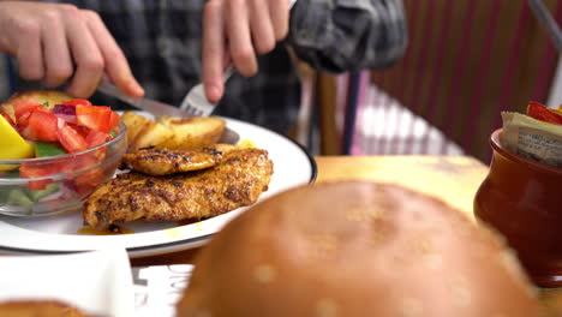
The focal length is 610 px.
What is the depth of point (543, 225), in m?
0.328
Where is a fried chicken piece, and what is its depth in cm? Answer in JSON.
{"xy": [181, 192], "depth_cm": 38.7}
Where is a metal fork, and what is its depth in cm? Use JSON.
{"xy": [201, 99], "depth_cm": 53.6}
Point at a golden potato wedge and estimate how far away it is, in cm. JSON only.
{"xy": [192, 131], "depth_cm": 48.6}
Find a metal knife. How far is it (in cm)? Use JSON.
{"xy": [159, 108], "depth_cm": 52.7}
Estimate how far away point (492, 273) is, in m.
0.218
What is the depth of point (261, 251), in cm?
21.9
